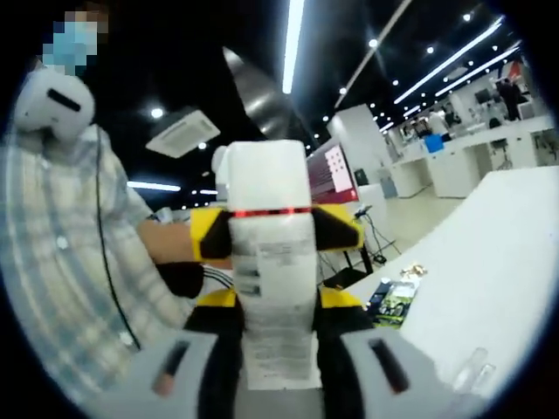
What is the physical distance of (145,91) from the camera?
1.33m

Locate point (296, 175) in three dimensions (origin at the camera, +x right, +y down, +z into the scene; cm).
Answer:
(0.8, -1.6, 8.9)

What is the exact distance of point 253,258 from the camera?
0.273 feet

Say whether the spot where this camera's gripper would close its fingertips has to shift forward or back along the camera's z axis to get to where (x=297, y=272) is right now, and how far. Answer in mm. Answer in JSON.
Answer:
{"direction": "back", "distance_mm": 43}

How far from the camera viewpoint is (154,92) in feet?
4.72

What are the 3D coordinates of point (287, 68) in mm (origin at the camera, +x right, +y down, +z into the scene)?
(100, -1800, 1855)

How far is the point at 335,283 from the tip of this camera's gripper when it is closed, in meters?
1.68

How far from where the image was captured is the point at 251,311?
0.08m

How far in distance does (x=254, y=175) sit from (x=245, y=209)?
1.7cm

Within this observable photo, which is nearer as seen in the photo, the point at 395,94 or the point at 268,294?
the point at 268,294

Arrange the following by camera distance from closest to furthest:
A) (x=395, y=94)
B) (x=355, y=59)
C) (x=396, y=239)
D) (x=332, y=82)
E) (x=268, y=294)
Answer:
(x=268, y=294) → (x=396, y=239) → (x=355, y=59) → (x=332, y=82) → (x=395, y=94)

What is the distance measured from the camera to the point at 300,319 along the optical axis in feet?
0.28

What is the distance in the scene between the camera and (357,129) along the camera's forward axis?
154.65 inches

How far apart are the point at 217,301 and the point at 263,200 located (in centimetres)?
6.0

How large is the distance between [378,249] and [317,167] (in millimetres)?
1685

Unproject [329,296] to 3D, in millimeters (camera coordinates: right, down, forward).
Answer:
(28, 50, 92)

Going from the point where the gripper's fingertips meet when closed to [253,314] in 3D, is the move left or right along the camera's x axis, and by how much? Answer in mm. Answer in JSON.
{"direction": "left", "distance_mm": 25}

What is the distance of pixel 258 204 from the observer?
8.4cm

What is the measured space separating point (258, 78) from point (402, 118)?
6.21 metres

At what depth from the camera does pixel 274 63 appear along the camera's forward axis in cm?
193.1

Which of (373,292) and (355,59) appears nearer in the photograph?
(373,292)

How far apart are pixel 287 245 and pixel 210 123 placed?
9.219ft

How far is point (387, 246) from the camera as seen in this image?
6.167 ft

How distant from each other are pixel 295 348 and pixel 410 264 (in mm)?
479

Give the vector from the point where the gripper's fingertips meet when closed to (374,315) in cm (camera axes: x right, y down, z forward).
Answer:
(19.4, 17.9, 18.2)

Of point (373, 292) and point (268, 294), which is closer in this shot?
point (268, 294)

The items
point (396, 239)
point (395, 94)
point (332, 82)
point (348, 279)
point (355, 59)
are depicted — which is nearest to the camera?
point (348, 279)
